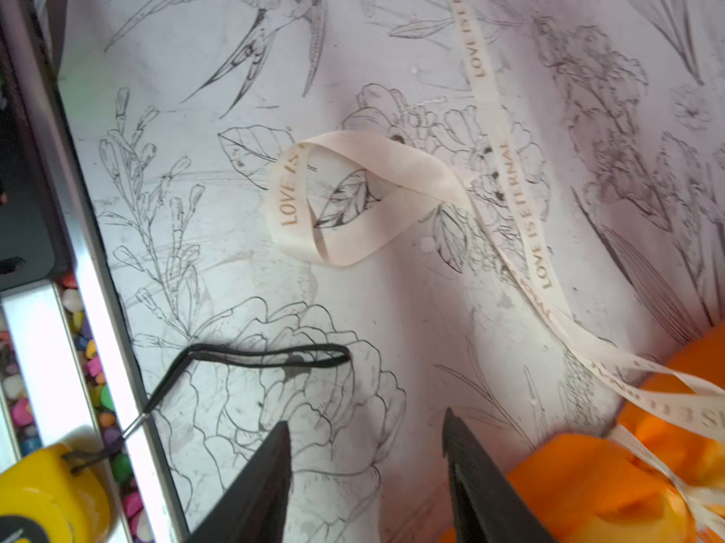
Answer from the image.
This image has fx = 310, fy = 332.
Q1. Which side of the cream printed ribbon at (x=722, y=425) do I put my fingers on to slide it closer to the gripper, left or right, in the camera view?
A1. Right

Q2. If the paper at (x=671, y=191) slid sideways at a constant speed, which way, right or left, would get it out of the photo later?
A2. Left

